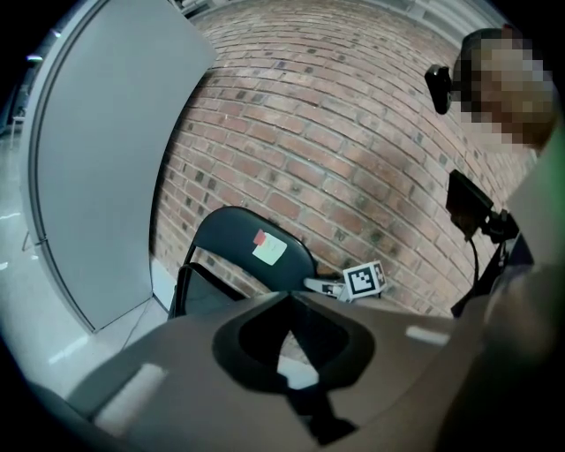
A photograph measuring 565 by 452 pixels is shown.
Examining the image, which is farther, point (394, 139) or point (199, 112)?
point (199, 112)

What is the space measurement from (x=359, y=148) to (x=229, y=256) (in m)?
0.525

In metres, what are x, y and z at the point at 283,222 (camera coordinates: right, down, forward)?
(-0.002, -0.012, 0.412)

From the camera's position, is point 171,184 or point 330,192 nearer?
point 330,192

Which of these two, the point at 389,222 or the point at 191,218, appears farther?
the point at 191,218

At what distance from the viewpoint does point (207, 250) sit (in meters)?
0.427

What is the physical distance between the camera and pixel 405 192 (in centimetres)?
30.9

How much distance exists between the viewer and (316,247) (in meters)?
0.401

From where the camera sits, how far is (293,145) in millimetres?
362

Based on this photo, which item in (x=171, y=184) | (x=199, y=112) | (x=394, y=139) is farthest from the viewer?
(x=171, y=184)

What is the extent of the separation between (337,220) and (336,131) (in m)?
0.264

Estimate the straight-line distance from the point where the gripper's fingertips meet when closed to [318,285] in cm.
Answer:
25.6

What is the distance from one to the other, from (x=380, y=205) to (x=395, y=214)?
61mm

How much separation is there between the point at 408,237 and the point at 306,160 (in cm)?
39.4

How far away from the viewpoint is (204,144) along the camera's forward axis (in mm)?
427

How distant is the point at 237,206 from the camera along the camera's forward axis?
1.431 feet

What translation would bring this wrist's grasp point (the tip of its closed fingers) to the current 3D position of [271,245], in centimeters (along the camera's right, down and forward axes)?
(-4.7, 0.6, 28.4)

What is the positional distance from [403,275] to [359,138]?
1.510ft

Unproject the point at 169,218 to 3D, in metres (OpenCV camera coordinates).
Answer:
(-0.567, -0.036, 0.535)

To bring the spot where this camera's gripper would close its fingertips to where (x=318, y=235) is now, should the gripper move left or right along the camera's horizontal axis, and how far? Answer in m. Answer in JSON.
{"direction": "right", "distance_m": 0.093}

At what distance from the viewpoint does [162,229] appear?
56.2 cm

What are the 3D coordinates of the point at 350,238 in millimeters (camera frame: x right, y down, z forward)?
(194, 39, 372)

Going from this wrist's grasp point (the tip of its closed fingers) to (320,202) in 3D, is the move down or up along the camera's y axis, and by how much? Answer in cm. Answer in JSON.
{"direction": "up", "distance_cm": 12.1}

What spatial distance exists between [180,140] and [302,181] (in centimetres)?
58.5

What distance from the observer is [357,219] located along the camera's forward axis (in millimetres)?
358

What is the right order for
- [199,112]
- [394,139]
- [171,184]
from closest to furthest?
[394,139] → [199,112] → [171,184]

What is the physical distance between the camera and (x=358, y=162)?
12.95 inches
